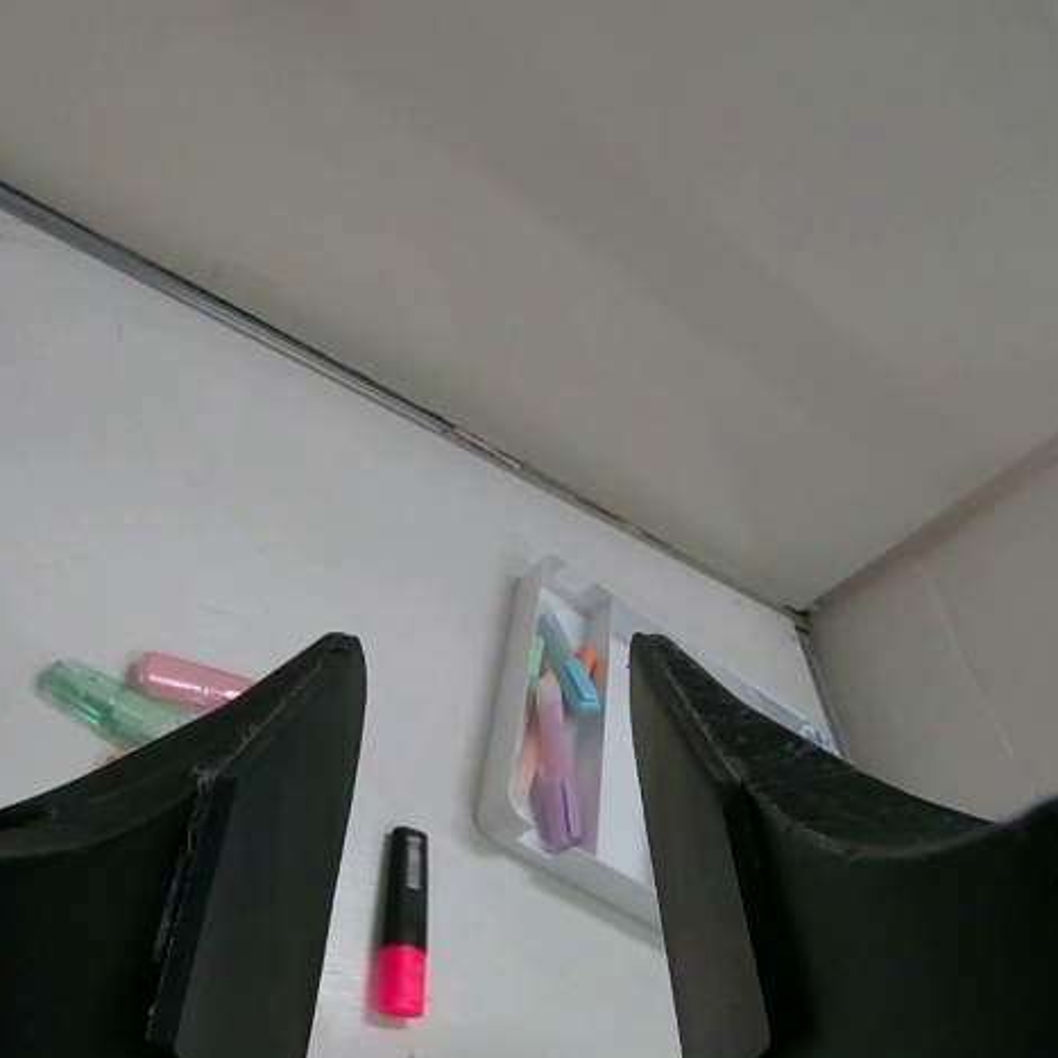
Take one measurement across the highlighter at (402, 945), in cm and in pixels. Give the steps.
Real span ≈ 10.5 cm
Opposite edges: (402, 828), (402, 1018)
Apparent span = 1018 - 828 = 190 px
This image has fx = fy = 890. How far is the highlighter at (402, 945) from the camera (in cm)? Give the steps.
Depth = focal length × real span / apparent span = 890 × 10.5 / 190 = 49.2 cm
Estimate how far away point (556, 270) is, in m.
0.743
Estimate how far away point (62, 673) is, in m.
0.458
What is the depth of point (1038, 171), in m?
0.715
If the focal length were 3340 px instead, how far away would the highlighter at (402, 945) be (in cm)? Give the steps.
Depth = focal length × real span / apparent span = 3340 × 10.5 / 190 = 184.6 cm
